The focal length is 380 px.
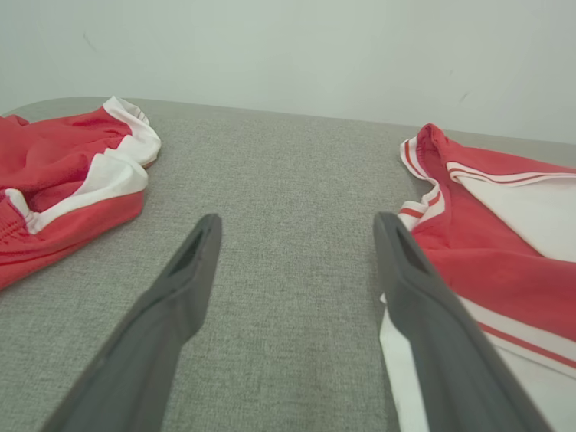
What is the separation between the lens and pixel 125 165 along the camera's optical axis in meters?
0.250

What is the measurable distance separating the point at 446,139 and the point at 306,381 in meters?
0.255

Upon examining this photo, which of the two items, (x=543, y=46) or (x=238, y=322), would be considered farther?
(x=543, y=46)

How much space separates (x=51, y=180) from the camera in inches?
9.35

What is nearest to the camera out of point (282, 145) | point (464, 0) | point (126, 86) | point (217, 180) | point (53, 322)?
point (53, 322)

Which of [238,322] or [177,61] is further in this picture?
[177,61]

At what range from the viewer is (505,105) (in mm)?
619

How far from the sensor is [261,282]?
0.713 ft

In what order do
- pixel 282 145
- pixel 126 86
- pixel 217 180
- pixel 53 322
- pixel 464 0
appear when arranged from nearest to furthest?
pixel 53 322
pixel 217 180
pixel 282 145
pixel 464 0
pixel 126 86

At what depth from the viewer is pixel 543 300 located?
200 millimetres

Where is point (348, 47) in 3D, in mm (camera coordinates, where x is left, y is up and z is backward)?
(-98, 265, -582)

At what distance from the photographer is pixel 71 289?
0.207 meters

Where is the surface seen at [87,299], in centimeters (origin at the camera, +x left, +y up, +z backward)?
(10.8, -4.6, -20.2)

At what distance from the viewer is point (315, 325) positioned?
0.649 feet

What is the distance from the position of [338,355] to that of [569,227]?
0.201 metres

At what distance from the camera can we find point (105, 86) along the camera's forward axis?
0.613m

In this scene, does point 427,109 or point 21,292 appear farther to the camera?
point 427,109

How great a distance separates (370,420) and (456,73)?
59.2 cm

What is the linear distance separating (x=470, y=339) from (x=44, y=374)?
7.36 inches

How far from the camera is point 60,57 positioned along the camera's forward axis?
23.17 inches

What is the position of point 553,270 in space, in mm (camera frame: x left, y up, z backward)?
(-149, -30, -202)

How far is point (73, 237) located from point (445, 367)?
0.215 meters

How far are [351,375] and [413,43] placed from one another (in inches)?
21.81
